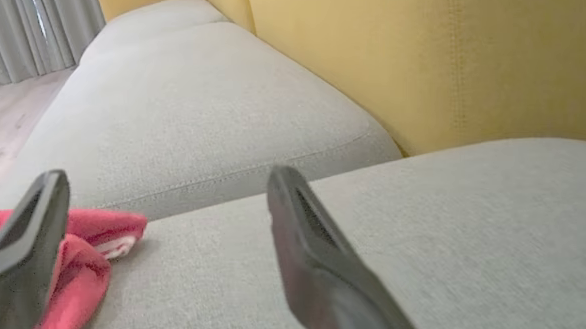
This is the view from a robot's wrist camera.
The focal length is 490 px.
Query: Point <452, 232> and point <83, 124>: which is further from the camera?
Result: Point <83, 124>.
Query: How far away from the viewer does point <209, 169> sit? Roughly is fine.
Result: About 58 cm.
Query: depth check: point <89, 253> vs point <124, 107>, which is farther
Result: Point <124, 107>.
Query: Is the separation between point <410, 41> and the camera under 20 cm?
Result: Nope.
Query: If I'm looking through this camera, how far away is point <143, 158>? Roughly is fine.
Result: About 61 cm.
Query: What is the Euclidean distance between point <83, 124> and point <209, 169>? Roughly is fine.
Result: About 30 cm.
